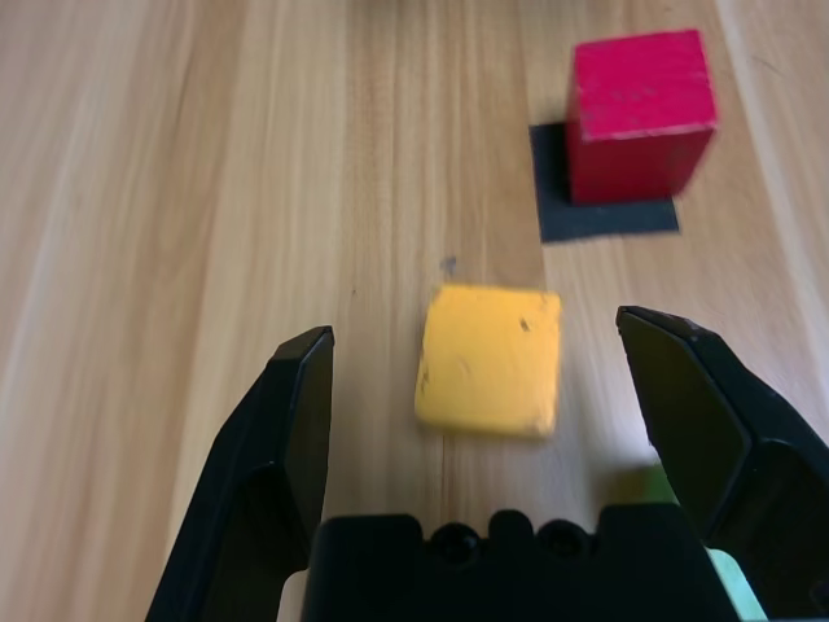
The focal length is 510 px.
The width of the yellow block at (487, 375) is 3.9 cm.
